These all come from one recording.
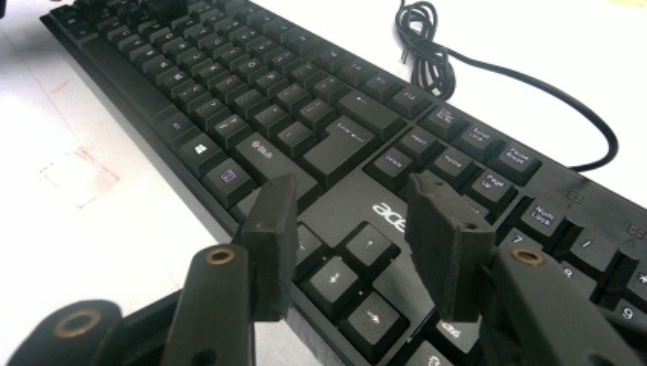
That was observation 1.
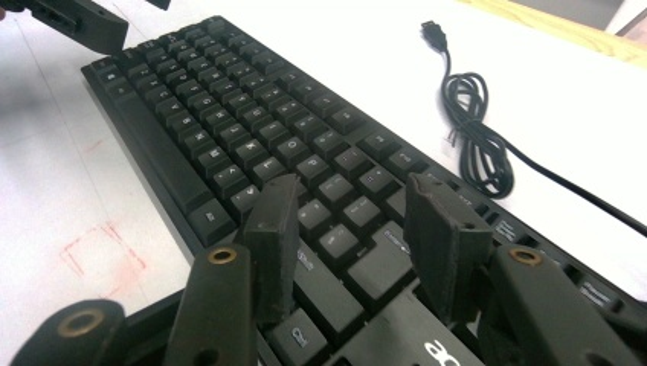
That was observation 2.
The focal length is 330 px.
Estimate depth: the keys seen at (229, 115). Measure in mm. 208mm
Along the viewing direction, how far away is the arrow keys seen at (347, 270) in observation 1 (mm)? 122mm
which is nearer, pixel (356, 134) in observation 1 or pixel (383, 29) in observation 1 pixel (356, 134) in observation 1
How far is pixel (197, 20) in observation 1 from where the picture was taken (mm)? 241mm
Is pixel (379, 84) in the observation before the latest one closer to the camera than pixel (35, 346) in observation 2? no
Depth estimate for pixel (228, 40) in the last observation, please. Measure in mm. 271mm
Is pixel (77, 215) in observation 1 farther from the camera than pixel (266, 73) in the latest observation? no
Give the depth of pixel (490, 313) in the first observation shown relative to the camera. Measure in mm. 69mm
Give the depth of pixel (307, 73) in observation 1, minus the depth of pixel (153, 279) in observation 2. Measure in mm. 29mm
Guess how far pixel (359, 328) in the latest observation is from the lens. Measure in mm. 130mm
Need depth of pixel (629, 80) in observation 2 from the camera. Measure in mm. 264mm
